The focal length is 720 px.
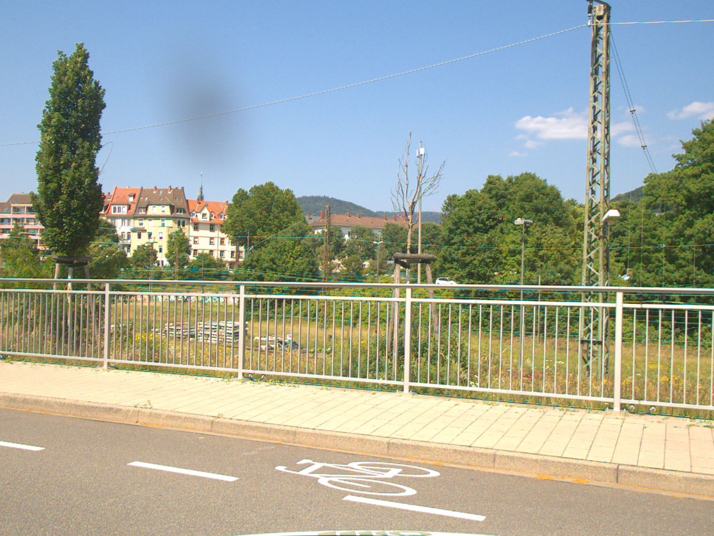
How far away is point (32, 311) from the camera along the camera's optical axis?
11.7 meters

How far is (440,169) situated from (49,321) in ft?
25.7

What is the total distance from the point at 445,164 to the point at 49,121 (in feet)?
25.6

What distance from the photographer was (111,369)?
35.9 feet

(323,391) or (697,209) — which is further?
(697,209)

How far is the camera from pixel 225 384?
956 cm

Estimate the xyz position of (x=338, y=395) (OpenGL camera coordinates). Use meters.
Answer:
(-0.23, -1.49, -8.87)

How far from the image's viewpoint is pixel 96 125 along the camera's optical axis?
13.9 meters

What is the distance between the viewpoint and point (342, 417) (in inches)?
304

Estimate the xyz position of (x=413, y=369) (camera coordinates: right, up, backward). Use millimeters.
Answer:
(729, -1247, -9362)

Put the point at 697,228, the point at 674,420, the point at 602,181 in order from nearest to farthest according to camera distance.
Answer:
the point at 674,420 → the point at 602,181 → the point at 697,228

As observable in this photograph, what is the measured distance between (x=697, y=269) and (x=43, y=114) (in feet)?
249

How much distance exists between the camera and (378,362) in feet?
36.6

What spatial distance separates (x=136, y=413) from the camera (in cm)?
797

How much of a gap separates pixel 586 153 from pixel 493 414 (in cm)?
1625

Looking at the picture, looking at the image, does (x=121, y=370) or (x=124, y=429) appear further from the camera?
(x=121, y=370)

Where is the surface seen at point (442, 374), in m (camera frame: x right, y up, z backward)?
(1.17, -1.41, -10.01)

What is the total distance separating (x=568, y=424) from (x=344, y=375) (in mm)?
3203

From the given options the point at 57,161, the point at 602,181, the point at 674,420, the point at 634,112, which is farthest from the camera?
the point at 634,112

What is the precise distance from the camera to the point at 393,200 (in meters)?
10.9

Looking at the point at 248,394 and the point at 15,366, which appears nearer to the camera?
the point at 248,394

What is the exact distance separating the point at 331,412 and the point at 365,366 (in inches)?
110

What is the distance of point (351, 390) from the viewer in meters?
9.25
